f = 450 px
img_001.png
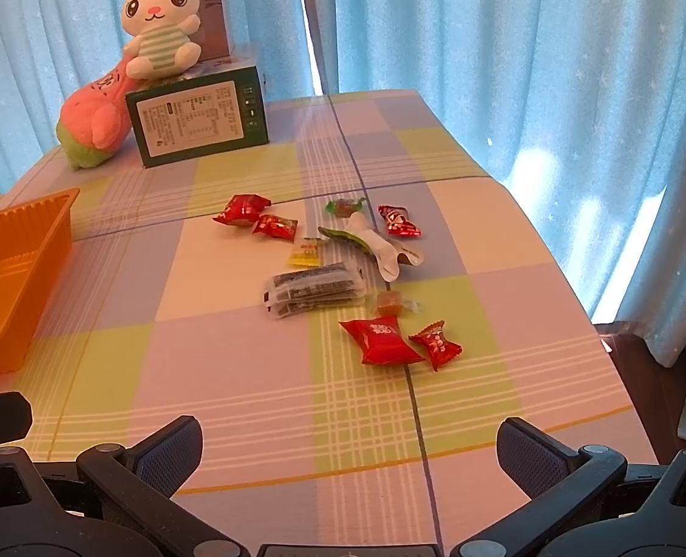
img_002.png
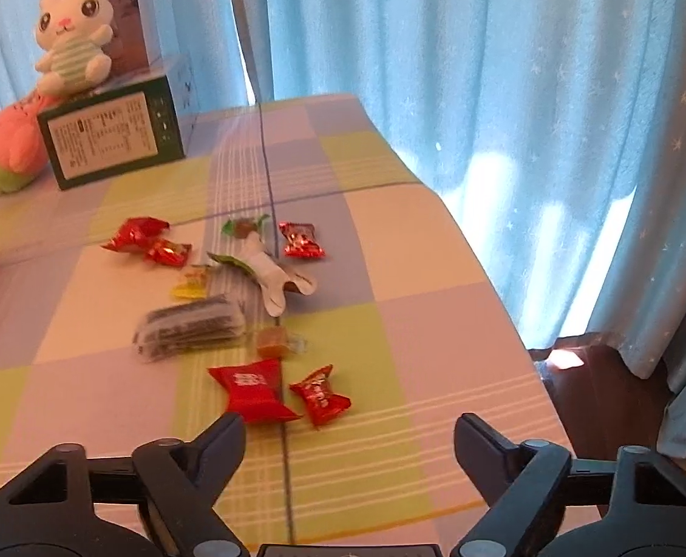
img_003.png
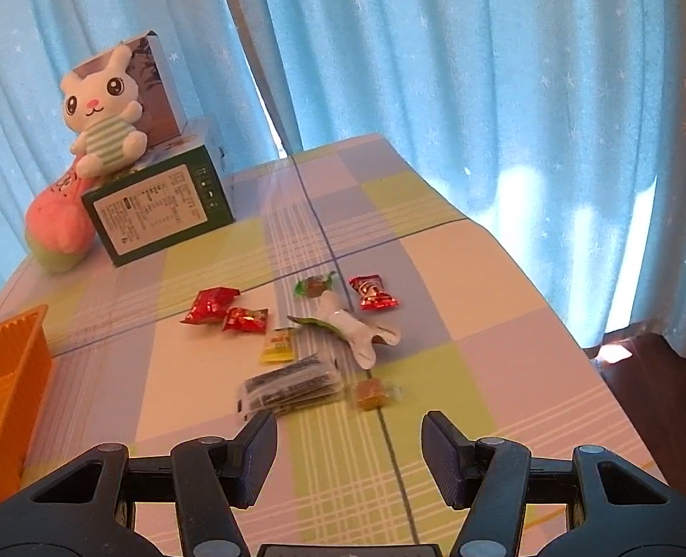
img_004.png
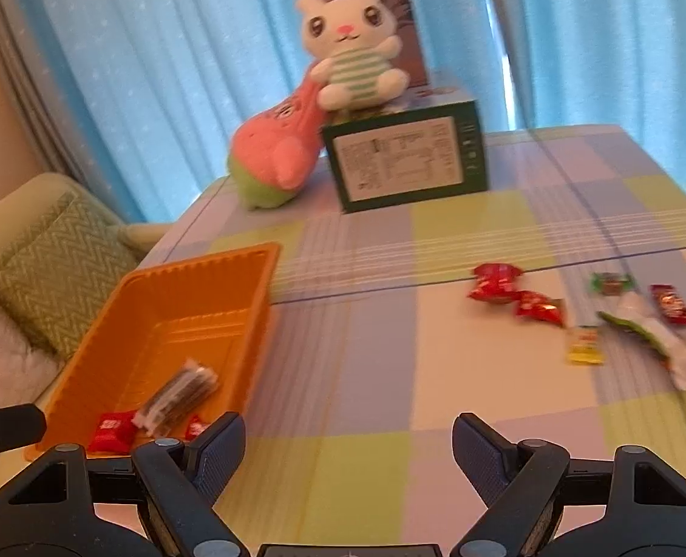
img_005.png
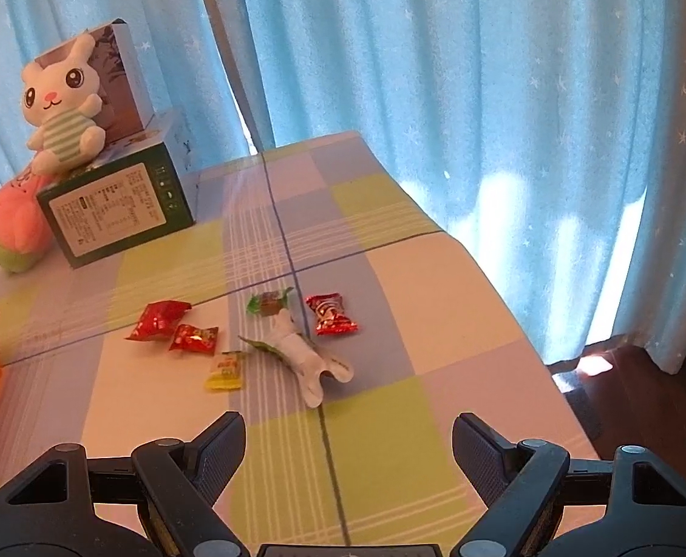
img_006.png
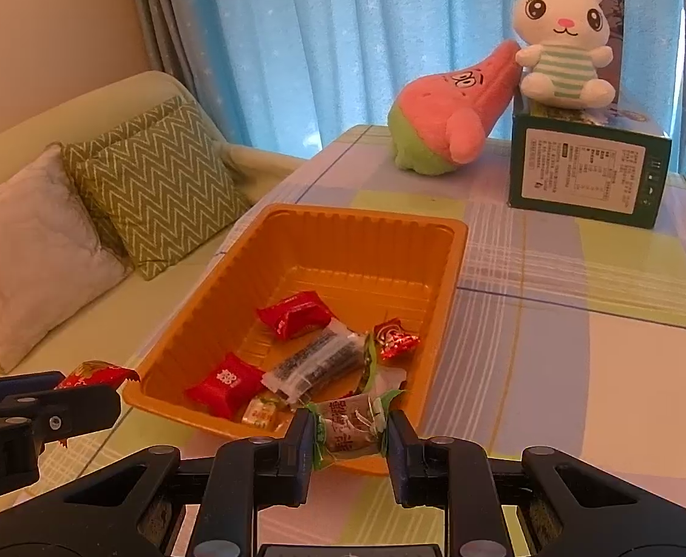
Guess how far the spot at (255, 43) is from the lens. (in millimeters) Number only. 1207
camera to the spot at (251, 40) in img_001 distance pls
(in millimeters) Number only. 832
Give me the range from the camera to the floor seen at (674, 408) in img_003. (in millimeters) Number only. 1003
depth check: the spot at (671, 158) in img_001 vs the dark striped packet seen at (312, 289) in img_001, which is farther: spot at (671, 158) in img_001
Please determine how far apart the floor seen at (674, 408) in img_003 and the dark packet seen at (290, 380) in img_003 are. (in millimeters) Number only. 1212
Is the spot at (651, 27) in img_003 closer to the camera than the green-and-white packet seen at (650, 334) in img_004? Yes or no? No.
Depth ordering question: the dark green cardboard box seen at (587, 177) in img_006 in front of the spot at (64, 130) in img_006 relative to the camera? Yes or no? Yes.
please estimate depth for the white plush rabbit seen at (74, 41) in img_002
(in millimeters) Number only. 494
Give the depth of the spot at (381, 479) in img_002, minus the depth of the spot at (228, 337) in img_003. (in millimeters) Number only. -218
